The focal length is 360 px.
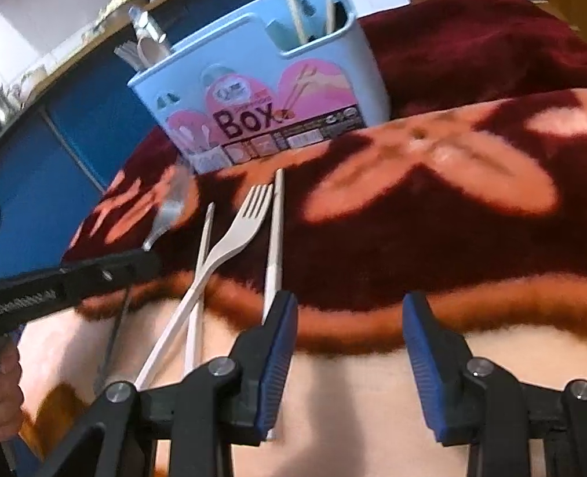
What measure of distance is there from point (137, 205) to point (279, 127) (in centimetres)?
17.9

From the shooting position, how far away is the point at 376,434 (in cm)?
11.0

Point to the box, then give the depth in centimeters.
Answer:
[254, 97], 24.0 centimeters

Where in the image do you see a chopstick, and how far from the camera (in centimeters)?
(276, 226), 20.3 centimeters

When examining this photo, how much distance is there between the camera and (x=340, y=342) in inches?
5.56

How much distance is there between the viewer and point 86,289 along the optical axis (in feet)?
0.554

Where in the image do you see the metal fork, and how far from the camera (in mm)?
(167, 207), 293 mm

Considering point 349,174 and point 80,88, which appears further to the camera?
point 80,88

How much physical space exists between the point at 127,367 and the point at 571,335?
229 mm

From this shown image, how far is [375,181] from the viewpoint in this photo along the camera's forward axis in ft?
0.640

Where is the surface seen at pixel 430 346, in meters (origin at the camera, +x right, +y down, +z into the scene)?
(0.036, 0.030, 0.087)

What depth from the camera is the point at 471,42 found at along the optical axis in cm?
25.2

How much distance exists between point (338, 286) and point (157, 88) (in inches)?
8.54

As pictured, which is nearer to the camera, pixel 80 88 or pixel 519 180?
pixel 519 180

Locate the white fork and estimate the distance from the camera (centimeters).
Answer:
[236,230], 21.8 centimeters

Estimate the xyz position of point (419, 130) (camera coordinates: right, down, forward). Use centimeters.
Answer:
(7.8, -6.8, 20.6)

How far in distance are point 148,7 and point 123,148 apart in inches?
13.60

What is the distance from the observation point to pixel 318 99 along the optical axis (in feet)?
0.761

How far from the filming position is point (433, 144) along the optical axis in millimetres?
192

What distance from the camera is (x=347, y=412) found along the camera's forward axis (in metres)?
0.120
